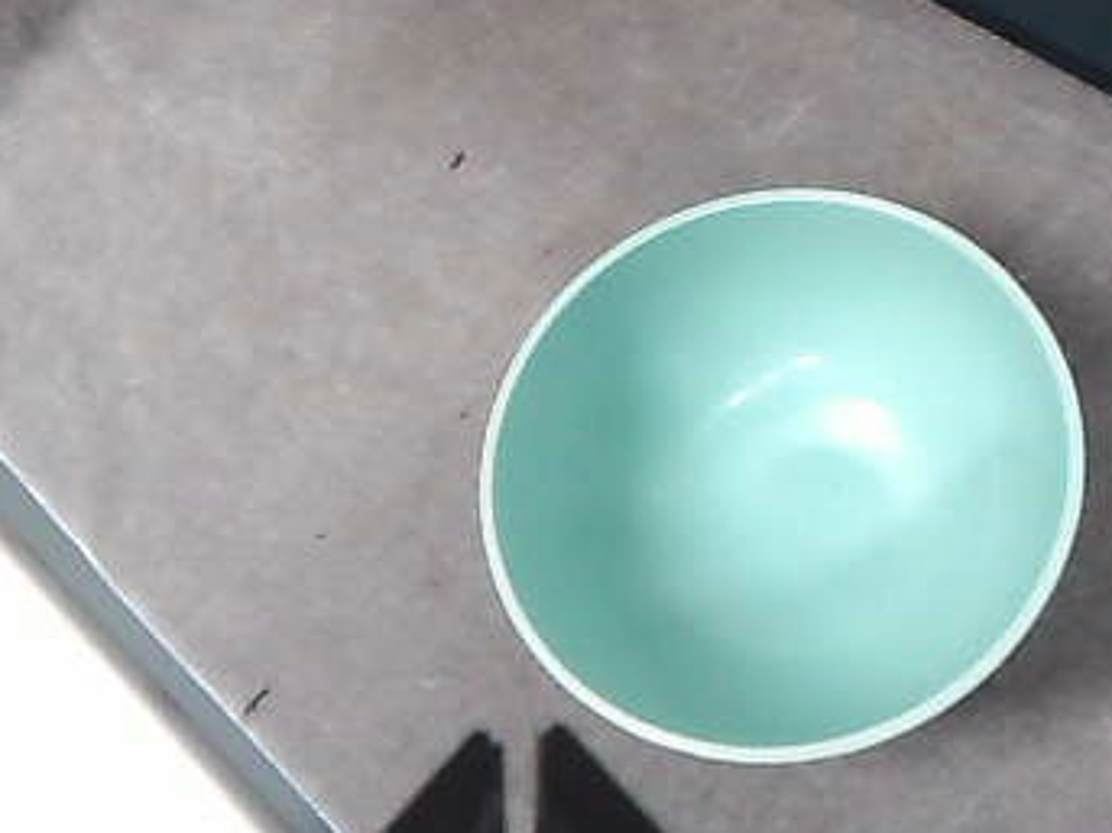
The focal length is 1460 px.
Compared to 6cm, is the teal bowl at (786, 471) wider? Yes
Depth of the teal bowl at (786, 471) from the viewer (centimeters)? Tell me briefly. Seen from the camera, the teal bowl at (786, 471) lies at a depth of 34.1cm.
